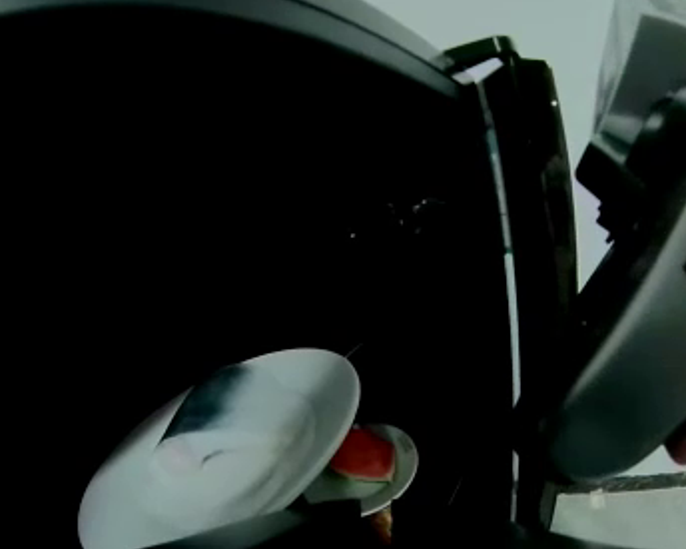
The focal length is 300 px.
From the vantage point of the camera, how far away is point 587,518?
0.520 metres

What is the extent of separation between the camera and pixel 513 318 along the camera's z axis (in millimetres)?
261

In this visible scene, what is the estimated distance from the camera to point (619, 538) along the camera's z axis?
0.428 m

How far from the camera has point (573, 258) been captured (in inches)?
8.62

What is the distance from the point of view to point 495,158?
23.3 cm

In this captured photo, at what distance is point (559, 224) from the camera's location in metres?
0.216

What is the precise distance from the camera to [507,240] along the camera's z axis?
0.246 m

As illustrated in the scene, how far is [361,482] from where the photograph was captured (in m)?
0.281

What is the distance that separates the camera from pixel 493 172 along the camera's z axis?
0.233 meters
